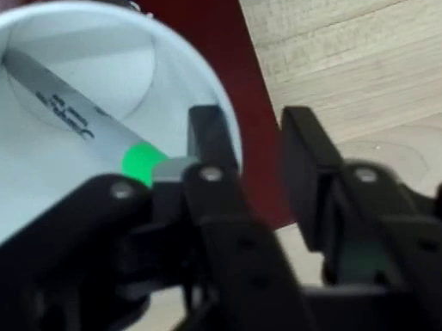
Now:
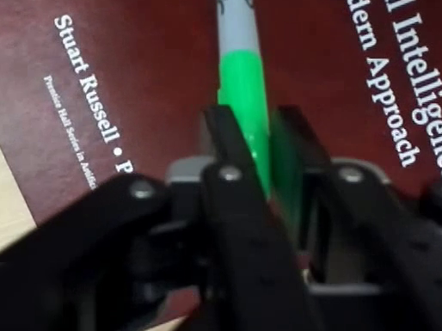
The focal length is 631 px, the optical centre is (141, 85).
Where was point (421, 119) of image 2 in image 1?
hidden
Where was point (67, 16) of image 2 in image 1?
out of view
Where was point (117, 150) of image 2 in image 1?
out of view
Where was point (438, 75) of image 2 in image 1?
hidden
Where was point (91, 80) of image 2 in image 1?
out of view
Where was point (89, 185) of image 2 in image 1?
out of view
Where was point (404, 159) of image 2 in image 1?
hidden
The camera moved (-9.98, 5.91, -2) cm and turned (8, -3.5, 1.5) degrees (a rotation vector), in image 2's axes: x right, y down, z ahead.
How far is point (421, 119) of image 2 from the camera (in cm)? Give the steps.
In image 1: hidden, so can't triangulate
Estimated depth: about 29.9 cm
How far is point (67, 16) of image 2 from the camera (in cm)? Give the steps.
In image 1: out of view, so can't triangulate
Estimated depth: about 28.9 cm
